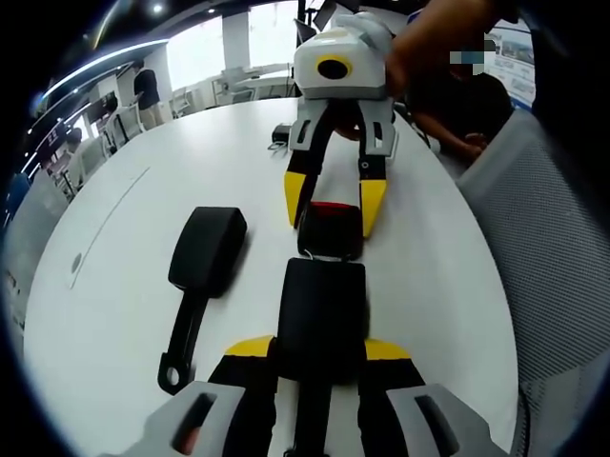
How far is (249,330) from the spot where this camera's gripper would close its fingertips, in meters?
0.048

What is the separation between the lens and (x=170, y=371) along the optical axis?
3.66 inches

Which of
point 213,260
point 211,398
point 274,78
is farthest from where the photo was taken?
point 274,78

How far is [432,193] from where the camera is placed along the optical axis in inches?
8.48

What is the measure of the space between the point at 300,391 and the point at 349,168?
239 millimetres

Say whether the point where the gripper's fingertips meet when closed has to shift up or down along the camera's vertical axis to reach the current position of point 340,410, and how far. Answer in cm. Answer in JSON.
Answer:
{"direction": "down", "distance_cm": 4.3}

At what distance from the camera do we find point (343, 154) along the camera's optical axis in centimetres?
26.4

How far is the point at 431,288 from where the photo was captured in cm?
14.1

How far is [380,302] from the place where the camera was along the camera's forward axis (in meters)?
0.136

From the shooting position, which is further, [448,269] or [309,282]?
[448,269]

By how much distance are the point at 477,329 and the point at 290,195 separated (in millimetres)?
200

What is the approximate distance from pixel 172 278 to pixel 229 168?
0.592 feet

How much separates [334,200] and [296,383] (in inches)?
6.53

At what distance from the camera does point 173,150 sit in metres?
0.319

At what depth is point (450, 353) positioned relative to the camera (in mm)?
107

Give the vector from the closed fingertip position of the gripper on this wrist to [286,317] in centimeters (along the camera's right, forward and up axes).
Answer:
(-1.9, -1.0, 1.8)

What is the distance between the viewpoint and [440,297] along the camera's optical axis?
0.442 feet

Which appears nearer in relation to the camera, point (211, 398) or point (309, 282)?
point (211, 398)

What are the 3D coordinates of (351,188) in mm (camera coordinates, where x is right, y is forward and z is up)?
(40, 215, 62)

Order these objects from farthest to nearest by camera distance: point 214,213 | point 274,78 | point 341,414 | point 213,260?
point 274,78 > point 214,213 > point 213,260 > point 341,414

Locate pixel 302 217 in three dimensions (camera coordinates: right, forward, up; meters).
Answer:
(-0.009, 0.158, 0.021)

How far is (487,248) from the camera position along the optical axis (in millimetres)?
163

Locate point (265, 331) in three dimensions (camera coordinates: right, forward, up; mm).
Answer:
(-33, 123, -59)

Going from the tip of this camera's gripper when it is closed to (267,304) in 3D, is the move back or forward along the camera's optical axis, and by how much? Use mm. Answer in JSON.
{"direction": "forward", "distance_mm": 20}

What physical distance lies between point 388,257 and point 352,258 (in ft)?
0.108

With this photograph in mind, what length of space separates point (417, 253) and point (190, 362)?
0.201 metres

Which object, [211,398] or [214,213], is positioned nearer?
[211,398]
